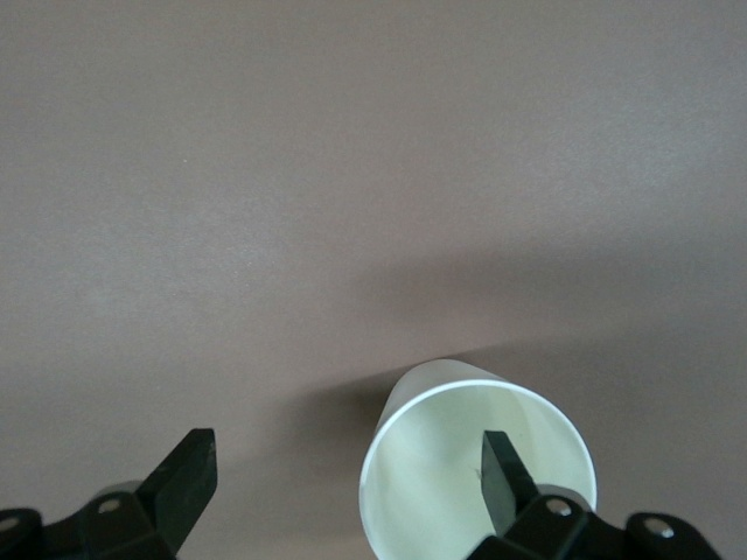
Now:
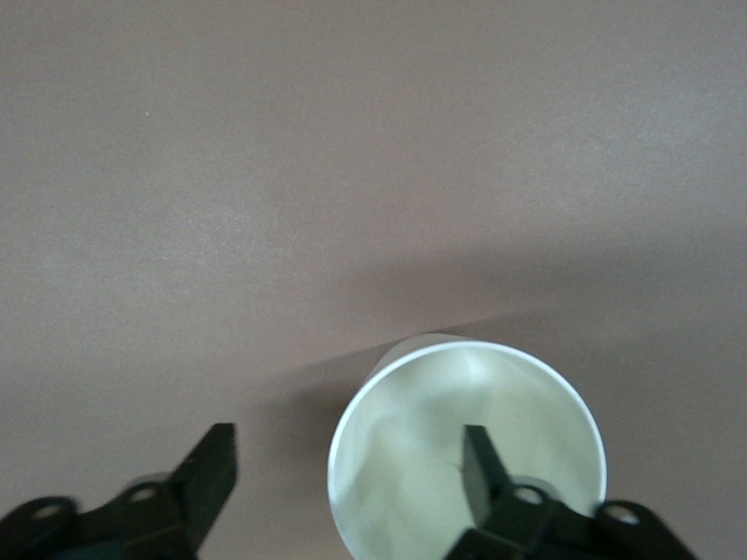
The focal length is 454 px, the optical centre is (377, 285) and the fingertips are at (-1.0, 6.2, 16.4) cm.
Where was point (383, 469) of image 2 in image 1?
[402, 481]
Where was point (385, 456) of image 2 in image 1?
[404, 468]
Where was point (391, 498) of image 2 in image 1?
[410, 507]
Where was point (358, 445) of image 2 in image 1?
[385, 462]
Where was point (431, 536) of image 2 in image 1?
[447, 541]
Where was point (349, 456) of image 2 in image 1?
[377, 472]
